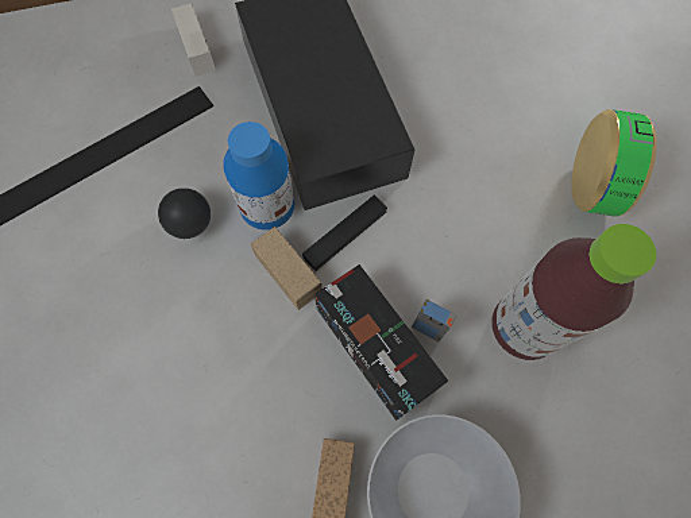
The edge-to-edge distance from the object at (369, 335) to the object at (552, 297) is 6.3 centimetres.
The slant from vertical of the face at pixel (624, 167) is 54°.
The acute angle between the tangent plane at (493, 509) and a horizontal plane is 58°.
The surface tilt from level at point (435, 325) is 89°.
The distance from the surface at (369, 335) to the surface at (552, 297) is 13.2 centimetres.
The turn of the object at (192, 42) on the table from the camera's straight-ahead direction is 23°.
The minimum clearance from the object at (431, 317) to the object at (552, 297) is 3.9 centimetres.
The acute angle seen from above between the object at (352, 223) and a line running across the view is 42°.
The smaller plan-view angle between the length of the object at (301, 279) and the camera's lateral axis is 51°.
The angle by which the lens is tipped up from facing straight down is 21°.
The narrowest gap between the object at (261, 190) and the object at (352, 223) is 3.5 centimetres.
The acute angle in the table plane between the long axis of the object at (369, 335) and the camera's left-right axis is 55°.
